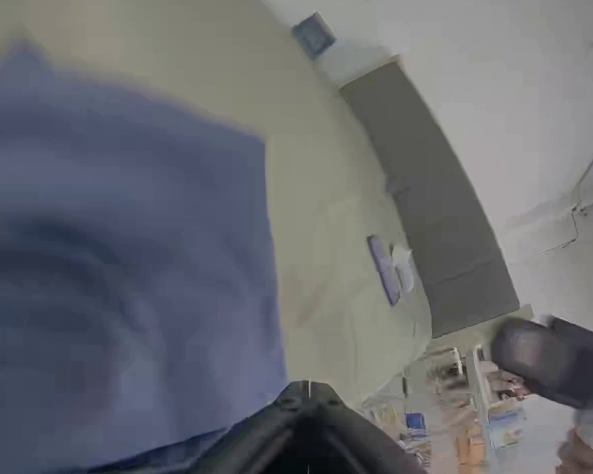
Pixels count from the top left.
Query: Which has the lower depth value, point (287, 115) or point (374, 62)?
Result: point (287, 115)
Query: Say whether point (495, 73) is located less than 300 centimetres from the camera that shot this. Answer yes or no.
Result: yes
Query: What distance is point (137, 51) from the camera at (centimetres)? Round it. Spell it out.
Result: twenty-two centimetres
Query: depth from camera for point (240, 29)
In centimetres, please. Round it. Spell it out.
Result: forty-eight centimetres
